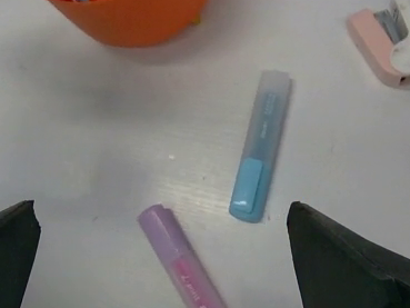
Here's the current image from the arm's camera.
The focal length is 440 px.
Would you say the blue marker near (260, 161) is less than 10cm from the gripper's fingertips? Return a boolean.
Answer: False
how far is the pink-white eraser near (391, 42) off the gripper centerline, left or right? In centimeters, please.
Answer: Around 15.5cm right.
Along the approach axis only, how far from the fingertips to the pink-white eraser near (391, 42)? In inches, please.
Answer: Close to 7.1in.
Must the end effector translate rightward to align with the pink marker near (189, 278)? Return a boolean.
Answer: True
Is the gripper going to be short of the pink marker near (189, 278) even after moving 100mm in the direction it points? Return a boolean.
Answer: False
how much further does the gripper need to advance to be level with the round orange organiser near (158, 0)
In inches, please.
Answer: 8.4in more.
